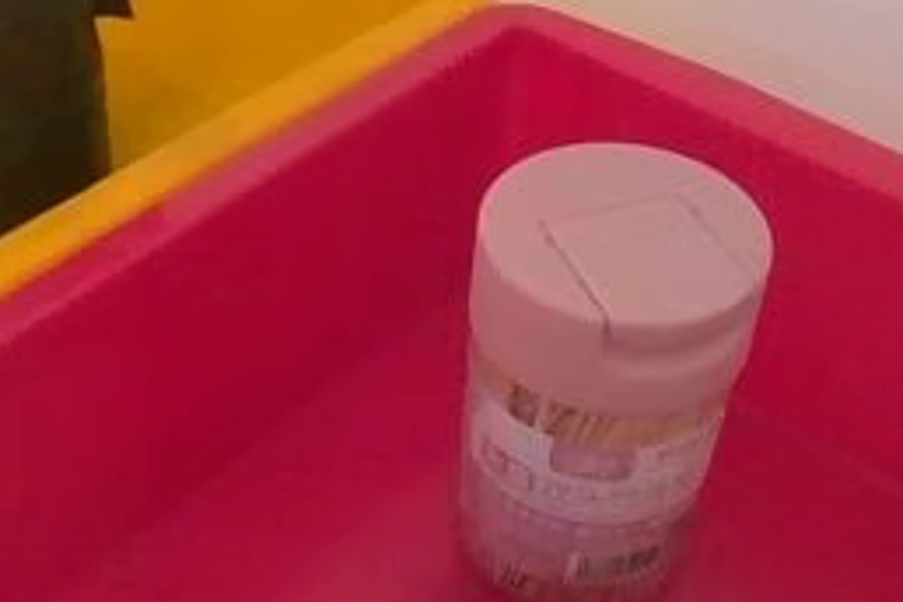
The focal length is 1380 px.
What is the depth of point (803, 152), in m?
0.265
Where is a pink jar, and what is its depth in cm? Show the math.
Pixel: (617, 253)
Opposite edges: (474, 349), (722, 409)
Span in pixels = sqrt((722 - 474)**2 + (409 - 349)**2) = 255 px
Actual span ~ 4.3 cm
Depth = focal length * actual span / span in pixels = 1380 * 4.3 / 255 = 23.3 cm
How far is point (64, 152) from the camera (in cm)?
31.7
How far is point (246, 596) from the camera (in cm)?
27.1
